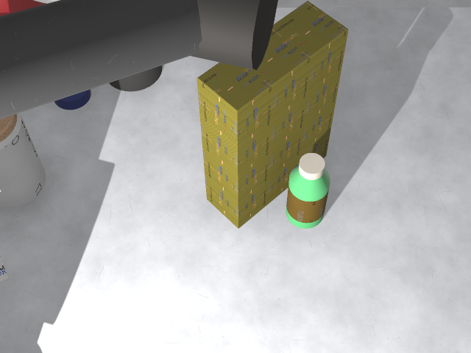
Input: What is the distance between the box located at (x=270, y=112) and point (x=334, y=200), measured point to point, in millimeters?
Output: 219
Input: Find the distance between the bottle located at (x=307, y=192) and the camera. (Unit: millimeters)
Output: 830
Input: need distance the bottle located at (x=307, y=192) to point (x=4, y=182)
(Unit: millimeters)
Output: 374
